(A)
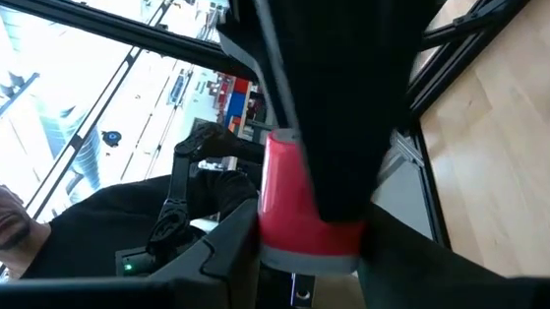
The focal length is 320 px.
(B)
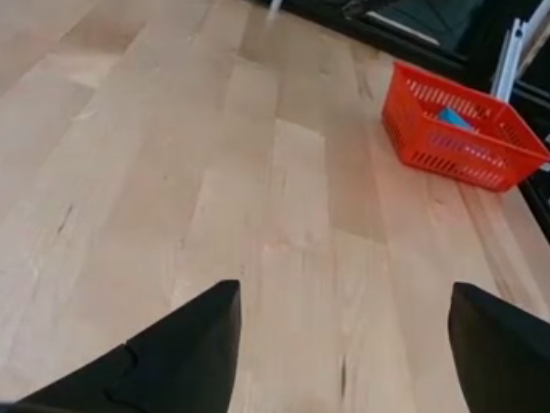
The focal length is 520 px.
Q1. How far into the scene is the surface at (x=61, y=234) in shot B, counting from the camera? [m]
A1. 0.28

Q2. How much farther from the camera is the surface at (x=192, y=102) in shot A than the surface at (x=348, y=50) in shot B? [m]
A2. 3.45

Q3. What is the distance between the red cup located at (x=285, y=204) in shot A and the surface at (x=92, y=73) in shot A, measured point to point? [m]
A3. 4.06

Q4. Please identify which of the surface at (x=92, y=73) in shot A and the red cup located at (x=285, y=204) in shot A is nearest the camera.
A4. red cup located at (x=285, y=204) in shot A

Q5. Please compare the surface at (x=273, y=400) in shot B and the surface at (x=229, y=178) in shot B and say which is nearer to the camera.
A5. surface at (x=273, y=400) in shot B

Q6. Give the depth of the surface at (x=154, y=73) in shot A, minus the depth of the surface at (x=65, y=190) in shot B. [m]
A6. 3.67

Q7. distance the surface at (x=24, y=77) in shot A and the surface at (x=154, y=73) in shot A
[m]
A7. 1.29

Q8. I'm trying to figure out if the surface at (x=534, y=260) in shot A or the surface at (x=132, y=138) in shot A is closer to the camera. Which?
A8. surface at (x=534, y=260) in shot A

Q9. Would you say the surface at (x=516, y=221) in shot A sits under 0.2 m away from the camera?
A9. no

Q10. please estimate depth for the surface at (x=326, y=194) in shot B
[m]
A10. 0.40

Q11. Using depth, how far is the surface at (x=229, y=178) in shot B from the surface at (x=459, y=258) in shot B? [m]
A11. 0.19

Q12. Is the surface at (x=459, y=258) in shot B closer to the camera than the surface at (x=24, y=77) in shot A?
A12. yes

